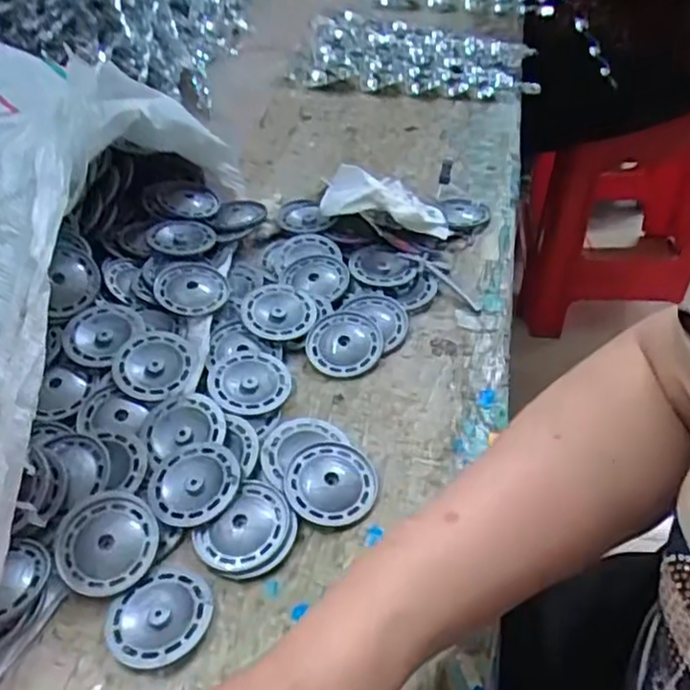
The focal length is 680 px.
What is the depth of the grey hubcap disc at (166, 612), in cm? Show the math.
Opposite edges: (106, 619), (212, 618)
Real size ≈ 5.8 cm
Size in the image = √((212 - 106)² + (619 - 618)²) = 106 px
Depth = focal length × real size / size in the image = 680 × 5.8 / 106 = 37.2 cm
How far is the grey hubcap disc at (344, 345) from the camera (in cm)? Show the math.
Opposite edges: (304, 345), (384, 345)
Real size ≈ 6.0 cm
Size in the image = 384 - 304 = 80 px
Depth = focal length × real size / size in the image = 680 × 6.0 / 80 = 51.0 cm
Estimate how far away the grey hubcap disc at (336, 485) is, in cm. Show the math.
Opposite edges: (283, 485), (378, 485)
Real size ≈ 5.8 cm
Size in the image = 378 - 283 = 95 px
Depth = focal length × real size / size in the image = 680 × 5.8 / 95 = 41.5 cm
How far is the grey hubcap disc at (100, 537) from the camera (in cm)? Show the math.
Opposite edges: (107, 490), (106, 597)
Real size ≈ 6.2 cm
Size in the image = √((107 - 106)² + (597 - 490)²) = 107 px
Depth = focal length × real size / size in the image = 680 × 6.2 / 107 = 39.4 cm
